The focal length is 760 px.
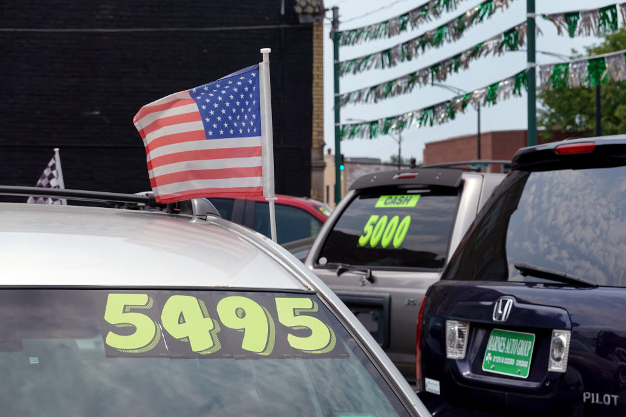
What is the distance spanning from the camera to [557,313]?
2980 millimetres

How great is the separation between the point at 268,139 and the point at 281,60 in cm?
1801

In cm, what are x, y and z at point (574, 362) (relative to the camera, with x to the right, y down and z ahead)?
(99, 58, 289)

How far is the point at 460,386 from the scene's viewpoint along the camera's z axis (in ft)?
10.6

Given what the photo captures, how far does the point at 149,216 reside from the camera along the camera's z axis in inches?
103

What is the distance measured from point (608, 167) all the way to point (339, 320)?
176cm

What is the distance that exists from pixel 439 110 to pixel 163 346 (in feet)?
45.6

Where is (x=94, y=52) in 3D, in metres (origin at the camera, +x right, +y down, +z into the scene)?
(-6.19, -4.43, 21.67)

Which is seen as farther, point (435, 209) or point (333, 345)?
point (435, 209)

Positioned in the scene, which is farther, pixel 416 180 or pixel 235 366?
pixel 416 180

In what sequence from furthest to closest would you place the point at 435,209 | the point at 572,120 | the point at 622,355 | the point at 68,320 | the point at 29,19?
1. the point at 572,120
2. the point at 29,19
3. the point at 435,209
4. the point at 622,355
5. the point at 68,320

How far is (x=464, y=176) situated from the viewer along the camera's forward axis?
545 centimetres

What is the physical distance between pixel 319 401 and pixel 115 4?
70.7ft

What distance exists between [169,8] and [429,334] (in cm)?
2007

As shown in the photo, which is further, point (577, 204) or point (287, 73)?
point (287, 73)

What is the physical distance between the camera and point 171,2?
864 inches

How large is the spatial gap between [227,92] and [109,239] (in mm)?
2385

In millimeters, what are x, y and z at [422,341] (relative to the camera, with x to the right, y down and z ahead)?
(506, 612, 3520)

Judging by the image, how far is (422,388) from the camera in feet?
11.4

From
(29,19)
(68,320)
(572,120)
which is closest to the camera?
(68,320)

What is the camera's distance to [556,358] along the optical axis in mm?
2951

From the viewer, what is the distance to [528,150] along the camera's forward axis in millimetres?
3588

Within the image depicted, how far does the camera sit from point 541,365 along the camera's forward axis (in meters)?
2.98
